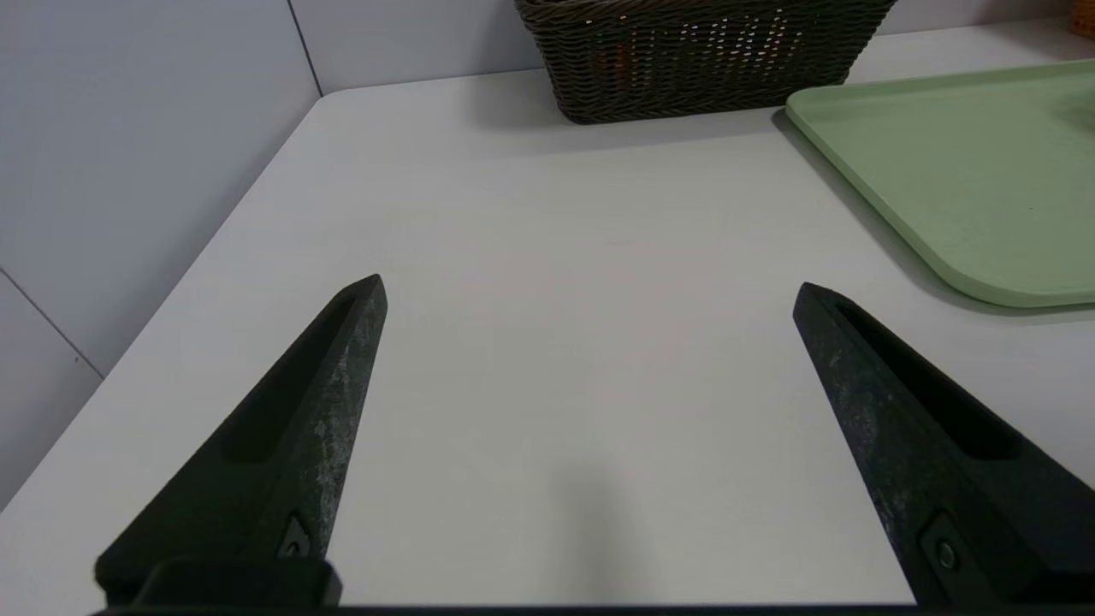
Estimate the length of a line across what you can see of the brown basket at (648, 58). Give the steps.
True size ≈ 24.0 cm
Edge pixels: (545, 61), (853, 61)
Size in the image = 853 − 545 = 308 px
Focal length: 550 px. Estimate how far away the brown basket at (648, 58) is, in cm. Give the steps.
Depth = focal length × true size / size in the image = 550 × 24.0 / 308 = 42.9 cm
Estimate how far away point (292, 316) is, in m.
0.306
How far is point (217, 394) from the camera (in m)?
0.265
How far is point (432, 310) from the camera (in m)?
0.297
